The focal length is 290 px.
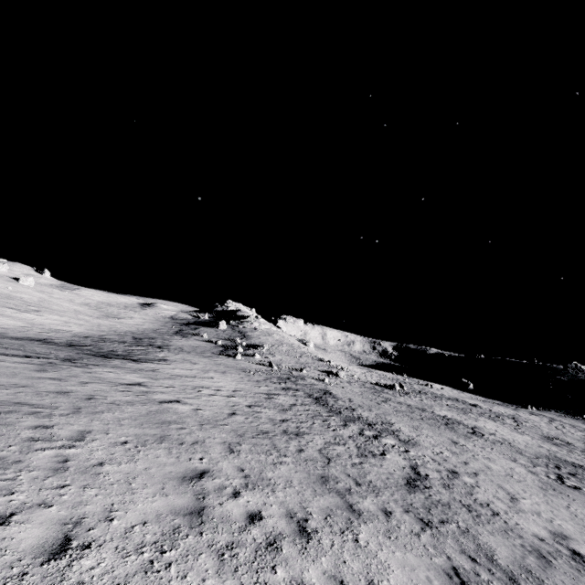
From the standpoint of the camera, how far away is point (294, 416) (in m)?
17.7

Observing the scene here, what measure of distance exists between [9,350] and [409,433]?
83.6ft

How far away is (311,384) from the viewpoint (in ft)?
126

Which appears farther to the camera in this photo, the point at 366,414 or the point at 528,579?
the point at 366,414

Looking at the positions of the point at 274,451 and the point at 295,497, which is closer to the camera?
the point at 295,497

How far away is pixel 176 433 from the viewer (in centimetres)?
962

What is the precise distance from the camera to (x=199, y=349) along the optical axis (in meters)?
54.5

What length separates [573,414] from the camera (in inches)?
3056

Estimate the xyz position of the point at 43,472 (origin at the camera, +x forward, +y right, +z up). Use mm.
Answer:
(5457, -4647, -3351)

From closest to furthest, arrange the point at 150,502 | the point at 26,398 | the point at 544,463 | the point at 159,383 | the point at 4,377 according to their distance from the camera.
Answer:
the point at 150,502 → the point at 26,398 → the point at 4,377 → the point at 159,383 → the point at 544,463

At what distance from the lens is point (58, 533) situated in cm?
408

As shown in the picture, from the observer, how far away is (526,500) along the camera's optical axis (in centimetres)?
1227

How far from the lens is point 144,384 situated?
1614cm

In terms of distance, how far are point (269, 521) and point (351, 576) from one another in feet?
5.82

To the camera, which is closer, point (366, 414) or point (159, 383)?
point (159, 383)

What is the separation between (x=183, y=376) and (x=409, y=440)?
17.0 metres

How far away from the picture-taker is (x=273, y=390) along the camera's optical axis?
86.4 ft

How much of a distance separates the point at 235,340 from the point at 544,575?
7204cm

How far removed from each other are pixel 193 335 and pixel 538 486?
237 feet

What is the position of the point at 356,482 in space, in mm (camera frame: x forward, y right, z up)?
(9688, 2134, -6282)

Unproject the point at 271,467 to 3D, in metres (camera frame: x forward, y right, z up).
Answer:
(8.90, -0.63, -5.33)

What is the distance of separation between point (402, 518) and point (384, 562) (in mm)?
2693

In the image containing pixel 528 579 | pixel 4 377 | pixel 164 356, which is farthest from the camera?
pixel 164 356
